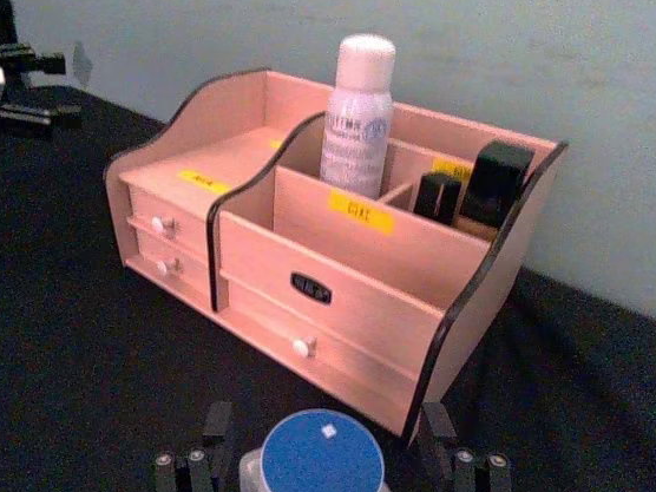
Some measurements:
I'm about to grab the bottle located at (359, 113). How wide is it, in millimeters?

41 mm

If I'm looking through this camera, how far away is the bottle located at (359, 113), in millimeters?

291 mm

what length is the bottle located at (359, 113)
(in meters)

0.097 m

